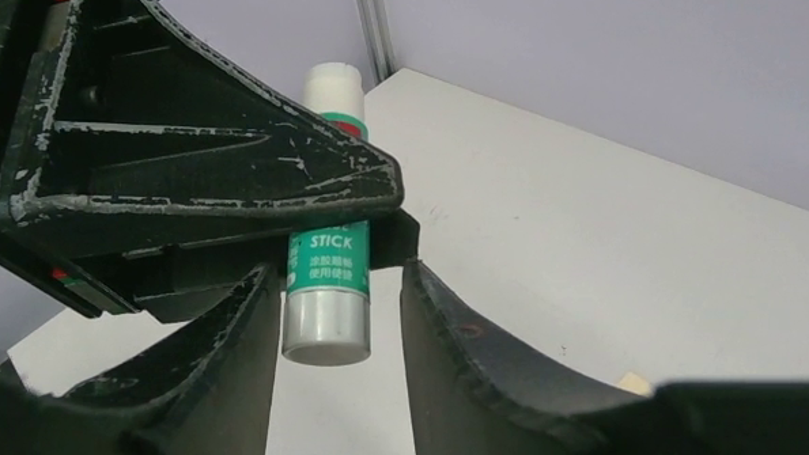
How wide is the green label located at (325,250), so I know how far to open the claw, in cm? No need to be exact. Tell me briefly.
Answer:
The green label located at (325,250) is roughly 2 centimetres across.
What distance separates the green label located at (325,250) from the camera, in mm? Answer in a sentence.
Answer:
Along the camera's viewing axis, the green label located at (325,250) is 133 millimetres out.
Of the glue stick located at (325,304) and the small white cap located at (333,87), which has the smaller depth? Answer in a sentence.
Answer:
Checking the glue stick located at (325,304) against the small white cap located at (333,87), the one with less depth is the glue stick.
